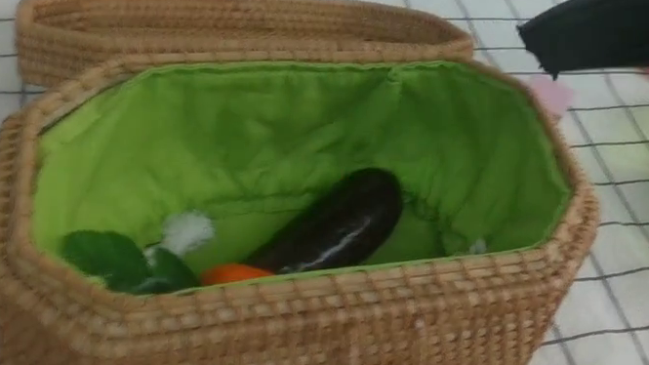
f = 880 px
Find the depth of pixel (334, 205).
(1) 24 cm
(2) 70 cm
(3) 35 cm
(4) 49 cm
(4)
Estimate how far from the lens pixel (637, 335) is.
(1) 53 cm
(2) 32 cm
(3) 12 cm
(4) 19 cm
(1)
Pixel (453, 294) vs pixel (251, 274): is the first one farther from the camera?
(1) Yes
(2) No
(2)
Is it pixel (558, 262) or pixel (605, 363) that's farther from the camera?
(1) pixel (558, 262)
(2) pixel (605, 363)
(2)
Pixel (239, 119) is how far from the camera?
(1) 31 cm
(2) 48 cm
(2)
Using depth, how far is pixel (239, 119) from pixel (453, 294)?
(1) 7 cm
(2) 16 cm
(2)
